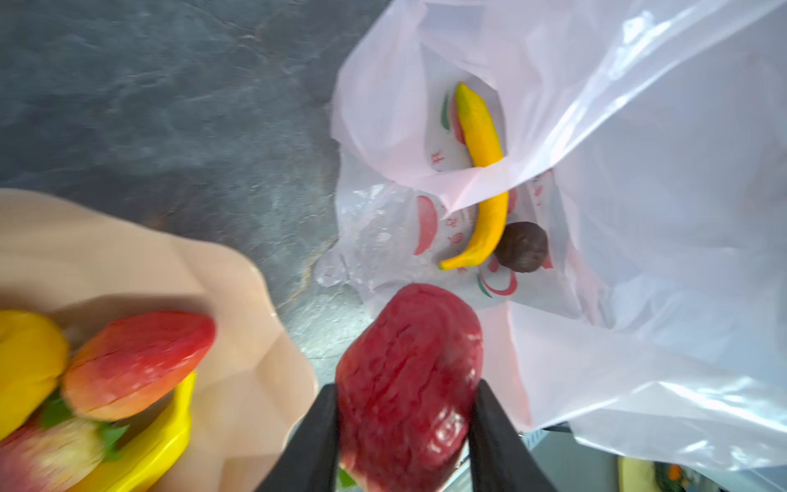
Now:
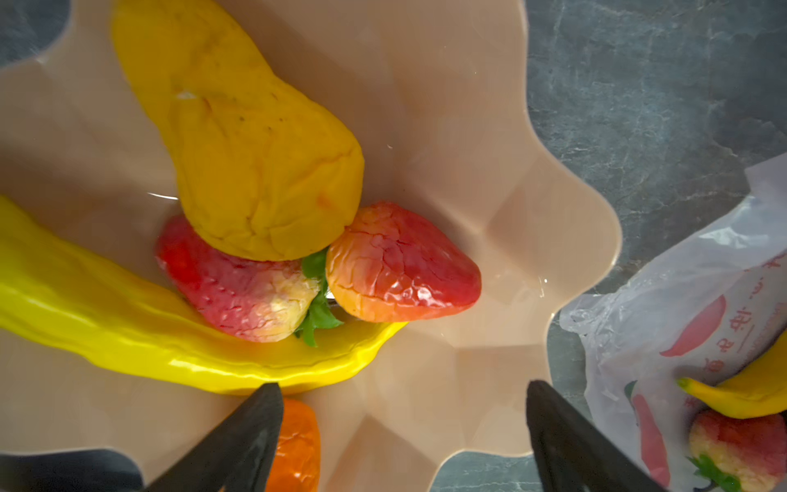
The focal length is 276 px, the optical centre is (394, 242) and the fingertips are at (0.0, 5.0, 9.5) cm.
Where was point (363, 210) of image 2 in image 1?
[75, 351]
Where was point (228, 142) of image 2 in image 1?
out of view
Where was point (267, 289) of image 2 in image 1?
[28, 456]
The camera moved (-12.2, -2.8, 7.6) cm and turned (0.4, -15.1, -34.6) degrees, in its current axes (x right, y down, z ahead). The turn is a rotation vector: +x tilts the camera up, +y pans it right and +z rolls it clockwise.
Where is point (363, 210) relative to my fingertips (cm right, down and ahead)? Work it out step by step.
Match in image 1: (75, 351)
Lens distortion: small
Corrected for the turn = (75, 351) rotated by (-0.4, 15.1, 34.6) degrees = (201, 190)
Shift in x = 201 - 363 = -162 px
Pixels from centre = 201 - 394 = -193 px
Depth = (focal length * move right - pixels from centre * move ahead) / shift = (276 * (-12.2) - (-193) * 7.6) / (-162) = (-3367.2 - (-1466.8)) / (-162) = -1900.4 / (-162) = 11.7 cm
Right of the camera = (x - centre x) * depth / focal length = (363 - 394) * 11.7 / 276 = -1.3 cm
Down from the camera = (y - centre y) * depth / focal length = (210 - 242) * 11.7 / 276 = -1.4 cm
Offset = (right, down, depth) - fingertips = (-1.3, -1.4, 11.7) - (0.0, 5.0, 9.5) = (-1.3, -6.4, 2.2) cm
Is that point where the fingertips would close? no
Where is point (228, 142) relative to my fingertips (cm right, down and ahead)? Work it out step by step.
Match in image 1: out of view, so can't triangulate
Estimated depth ≈ 7.8 cm
Right of the camera ≈ -4.8 cm
Down from the camera ≈ -2.7 cm
Offset = (right, down, depth) - fingertips = (-4.8, -2.7, 7.8) - (0.0, 5.0, 9.5) = (-4.8, -7.7, -1.7) cm
Is that point where the fingertips would close? no
